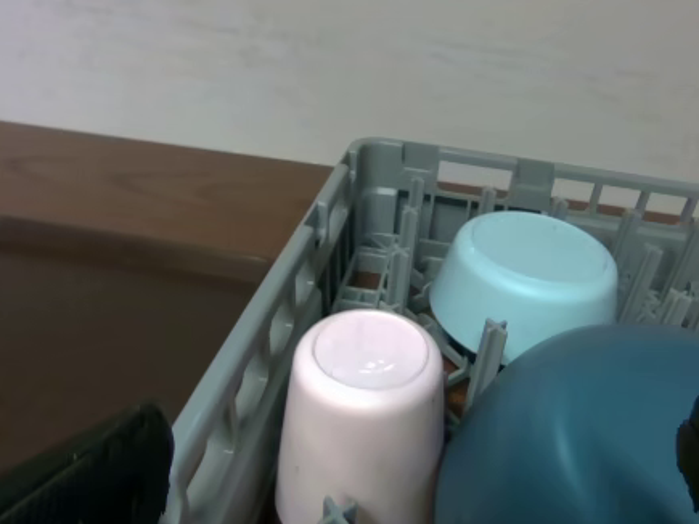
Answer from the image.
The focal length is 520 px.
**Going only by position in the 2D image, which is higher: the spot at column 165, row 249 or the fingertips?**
the spot at column 165, row 249

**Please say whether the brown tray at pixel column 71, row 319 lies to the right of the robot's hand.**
no

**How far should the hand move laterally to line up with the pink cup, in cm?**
1.9 to the left

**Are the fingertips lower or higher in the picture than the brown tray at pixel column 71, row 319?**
lower

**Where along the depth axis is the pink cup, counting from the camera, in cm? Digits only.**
18.0

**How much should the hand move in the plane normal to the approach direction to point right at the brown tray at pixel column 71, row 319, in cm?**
23.1 to the left, then 11.2 down

